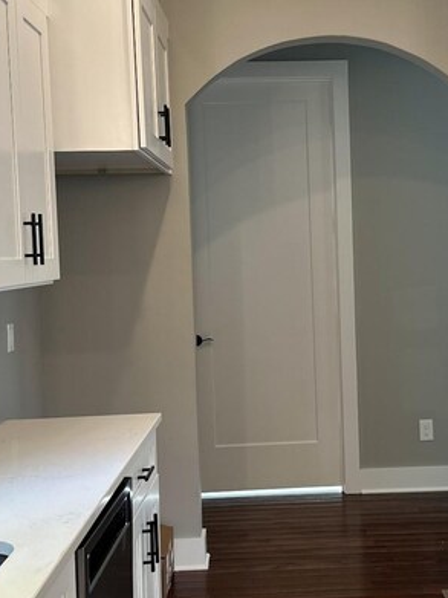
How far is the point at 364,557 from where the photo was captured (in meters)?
3.89

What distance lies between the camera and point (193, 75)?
12.3ft

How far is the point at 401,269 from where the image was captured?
4.86m

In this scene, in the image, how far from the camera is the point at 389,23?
12.0 feet

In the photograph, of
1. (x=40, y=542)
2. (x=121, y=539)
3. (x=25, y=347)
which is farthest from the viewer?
(x=25, y=347)

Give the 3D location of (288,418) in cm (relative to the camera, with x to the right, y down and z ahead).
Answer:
(37, 67, 494)

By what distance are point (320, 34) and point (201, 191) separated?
1409mm

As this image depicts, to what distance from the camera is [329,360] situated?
491cm

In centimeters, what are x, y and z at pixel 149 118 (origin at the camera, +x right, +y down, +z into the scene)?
(-26, -63, 309)

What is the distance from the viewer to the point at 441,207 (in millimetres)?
4836

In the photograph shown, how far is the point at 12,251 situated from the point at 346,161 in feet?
9.21

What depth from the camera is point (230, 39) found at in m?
3.72

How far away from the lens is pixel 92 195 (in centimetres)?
380

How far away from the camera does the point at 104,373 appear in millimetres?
3844

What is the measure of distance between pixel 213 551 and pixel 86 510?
234 cm

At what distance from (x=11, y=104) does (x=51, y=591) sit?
1301 mm

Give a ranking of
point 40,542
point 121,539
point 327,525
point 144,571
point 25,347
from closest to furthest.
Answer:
point 40,542 < point 121,539 < point 144,571 < point 25,347 < point 327,525

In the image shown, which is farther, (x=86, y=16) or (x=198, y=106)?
(x=198, y=106)

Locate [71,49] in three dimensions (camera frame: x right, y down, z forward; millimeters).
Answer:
(-489, -809, 2908)

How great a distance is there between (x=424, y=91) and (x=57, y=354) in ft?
8.14

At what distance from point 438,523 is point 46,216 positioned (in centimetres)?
263

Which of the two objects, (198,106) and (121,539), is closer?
(121,539)
